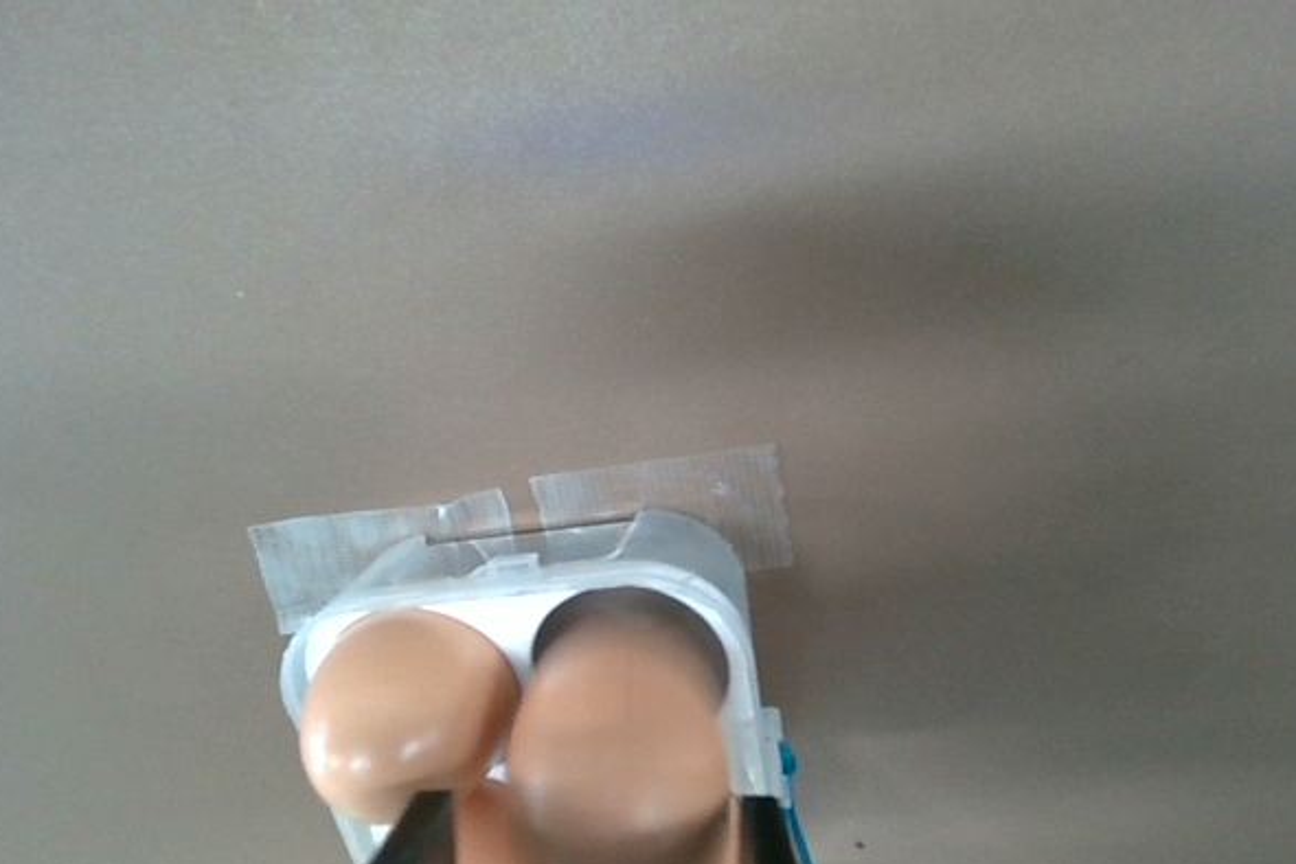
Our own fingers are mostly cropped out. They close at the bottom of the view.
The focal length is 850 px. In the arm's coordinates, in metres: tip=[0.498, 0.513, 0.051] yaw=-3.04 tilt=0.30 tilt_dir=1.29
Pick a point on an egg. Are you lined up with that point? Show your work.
Egg: pixel (619, 801)
Where the gripper would land: (600, 838)
Offset right in the image ~ 0.006 m
Offset up in the image ~ 0.020 m
Image right, in the arm's axes = (cos(yaw), sin(yaw)) = (cos(-3.04), sin(-3.04)) = (-0.995, -0.101)
Image up, in the arm's axes = (-sin(yaw), cos(yaw)) = (0.101, -0.995)
Move = offset right * image right + offset up * image up = 0.006 * (-0.995, -0.101) + 0.020 * (0.101, -0.995) = (-0.004, -0.021) m
Goal = tip + move = (0.498, 0.513) + (-0.004, -0.021) = (0.494, 0.492) m
Length of the move = sqrt((-0.004)**2 + (-0.021)**2) = 0.021 m
Lined up (within 0.02 m)? 0.021 >= 0.02, so no
